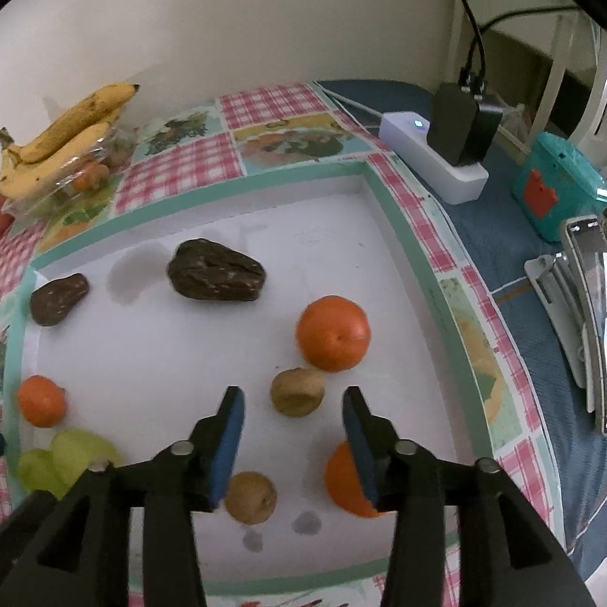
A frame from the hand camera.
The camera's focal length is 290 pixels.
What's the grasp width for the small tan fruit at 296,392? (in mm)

About 25 mm

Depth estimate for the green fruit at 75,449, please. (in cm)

About 10.4 cm

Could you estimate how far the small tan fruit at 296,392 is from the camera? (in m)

About 0.123 m

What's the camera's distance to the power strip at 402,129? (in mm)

About 206 mm

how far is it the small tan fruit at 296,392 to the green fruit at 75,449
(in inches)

About 4.6 in

